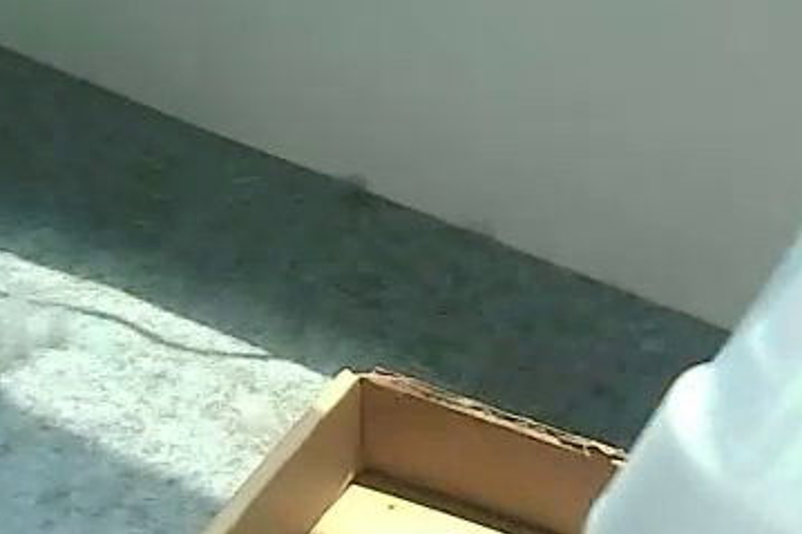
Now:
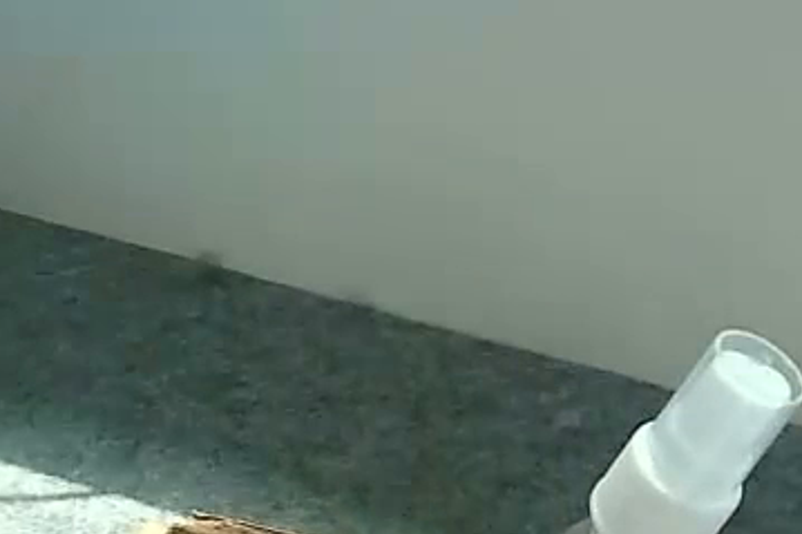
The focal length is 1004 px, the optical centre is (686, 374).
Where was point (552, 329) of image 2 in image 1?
[642, 271]
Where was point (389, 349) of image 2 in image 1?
[504, 273]
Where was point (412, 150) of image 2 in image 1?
[546, 106]
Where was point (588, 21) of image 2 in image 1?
[711, 13]
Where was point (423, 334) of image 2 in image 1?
[531, 264]
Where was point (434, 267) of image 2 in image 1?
[548, 207]
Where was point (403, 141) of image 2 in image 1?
[539, 98]
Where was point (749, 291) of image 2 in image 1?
out of view
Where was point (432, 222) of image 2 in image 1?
[553, 169]
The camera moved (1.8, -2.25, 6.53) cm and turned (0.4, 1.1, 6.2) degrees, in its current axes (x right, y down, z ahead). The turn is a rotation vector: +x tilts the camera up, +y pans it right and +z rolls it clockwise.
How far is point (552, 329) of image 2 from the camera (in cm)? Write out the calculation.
Match in image 1: (642, 271)
Lens distortion: small
Without the rotation = (642, 271) rotated by (-0.4, -1.1, -6.2) degrees = (612, 284)
Disparity in x = 612 - 552 = 60 px
Pixels from centre = 612 - 686 = -74 px
Depth = (focal length × move right - pixels from centre × move ahead) / disparity = (1004 × 1.8 - (-74) × 6.53) / 60 = (1807.2 - (-483.22)) / 60 = 2290.42 / 60 = 38.2 cm
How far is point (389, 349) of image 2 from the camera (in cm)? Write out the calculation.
Match in image 1: (504, 273)
Lens distortion: small
Without the rotation = (504, 273) rotated by (-0.4, -1.1, -6.2) degrees = (475, 301)
Disparity in x = 475 - 389 = 86 px
Pixels from centre = 475 - 686 = -211 px
Depth = (focal length × move right - pixels from centre × move ahead) / disparity = (1004 × 1.8 - (-211) × 6.53) / 86 = (1807.2 - (-1377.83)) / 86 = 3185.03 / 86 = 37.0 cm
